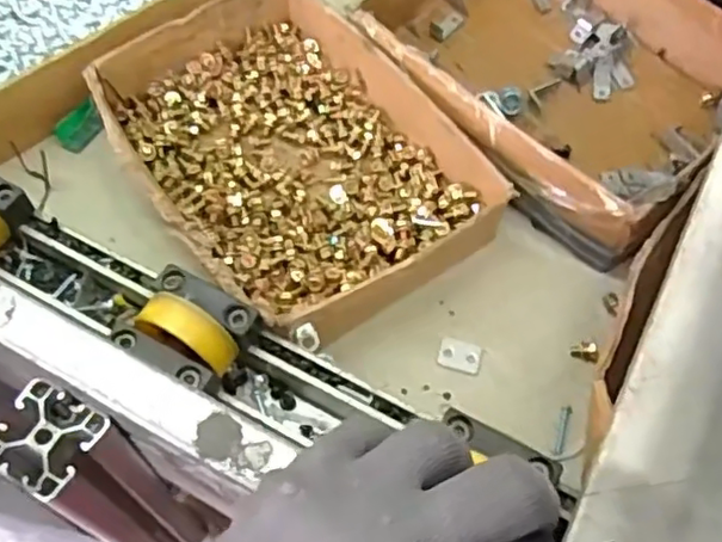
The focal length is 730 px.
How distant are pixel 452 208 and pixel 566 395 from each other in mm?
114

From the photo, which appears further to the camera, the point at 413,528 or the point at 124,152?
the point at 124,152

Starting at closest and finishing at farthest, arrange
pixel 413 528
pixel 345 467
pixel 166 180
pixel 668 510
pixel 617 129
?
pixel 413 528 → pixel 345 467 → pixel 668 510 → pixel 166 180 → pixel 617 129

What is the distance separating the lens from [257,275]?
0.371 metres

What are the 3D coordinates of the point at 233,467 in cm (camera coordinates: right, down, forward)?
(-4.7, 7.3, 26.6)

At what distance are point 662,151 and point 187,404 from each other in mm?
327

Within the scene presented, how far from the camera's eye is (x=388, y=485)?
0.644ft

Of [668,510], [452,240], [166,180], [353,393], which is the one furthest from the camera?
[166,180]

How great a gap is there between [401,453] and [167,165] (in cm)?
26.6

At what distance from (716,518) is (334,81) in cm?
31.7

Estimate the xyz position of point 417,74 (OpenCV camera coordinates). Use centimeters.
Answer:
(3.2, -11.1, 41.6)

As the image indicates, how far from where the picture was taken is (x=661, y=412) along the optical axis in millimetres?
286

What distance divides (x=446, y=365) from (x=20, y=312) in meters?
0.204

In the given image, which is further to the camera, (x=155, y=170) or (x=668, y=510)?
(x=155, y=170)

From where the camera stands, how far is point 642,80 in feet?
1.567

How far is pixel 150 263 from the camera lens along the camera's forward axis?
41.4 centimetres

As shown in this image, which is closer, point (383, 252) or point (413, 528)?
point (413, 528)

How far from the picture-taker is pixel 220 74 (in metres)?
0.452

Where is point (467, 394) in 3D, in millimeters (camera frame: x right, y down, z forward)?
(54, 63, 368)

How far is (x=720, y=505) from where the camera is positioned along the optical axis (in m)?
0.268

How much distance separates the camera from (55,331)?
0.293 metres

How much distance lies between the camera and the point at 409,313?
399 millimetres
